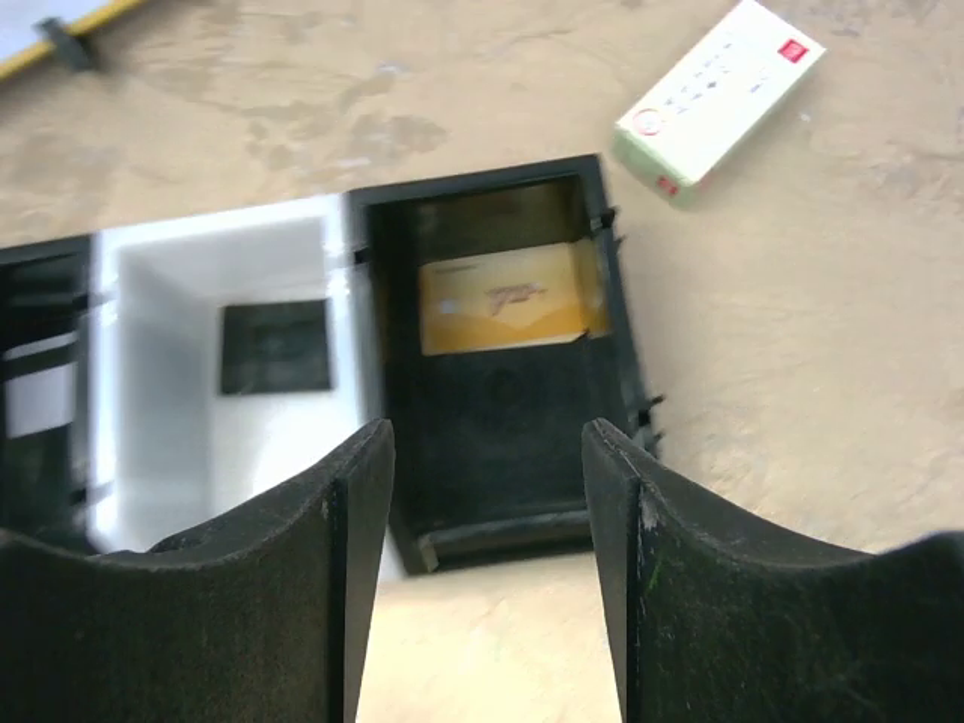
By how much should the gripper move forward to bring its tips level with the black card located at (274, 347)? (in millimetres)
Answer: The black card located at (274, 347) is 140 millimetres ahead.
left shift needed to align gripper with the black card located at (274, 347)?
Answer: yes
